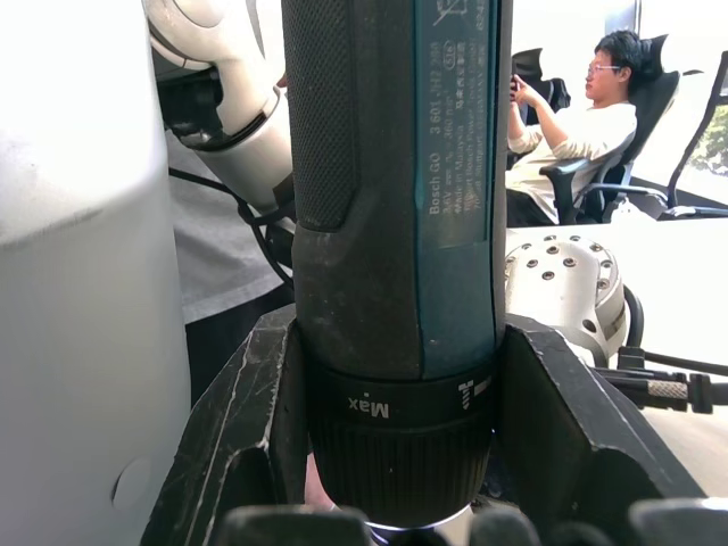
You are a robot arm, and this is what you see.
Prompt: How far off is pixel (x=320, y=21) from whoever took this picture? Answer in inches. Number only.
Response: 2.4

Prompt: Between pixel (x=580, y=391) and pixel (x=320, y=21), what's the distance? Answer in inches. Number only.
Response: 2.5

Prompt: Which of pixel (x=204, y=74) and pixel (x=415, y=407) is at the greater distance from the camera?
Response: pixel (x=204, y=74)

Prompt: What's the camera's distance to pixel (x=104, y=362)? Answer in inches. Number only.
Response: 5.3

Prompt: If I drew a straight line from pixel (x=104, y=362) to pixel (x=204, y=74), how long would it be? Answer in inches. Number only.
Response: 5.7

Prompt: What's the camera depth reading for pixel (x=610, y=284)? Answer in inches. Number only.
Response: 7.8

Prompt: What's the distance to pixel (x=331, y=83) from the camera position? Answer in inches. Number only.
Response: 2.5

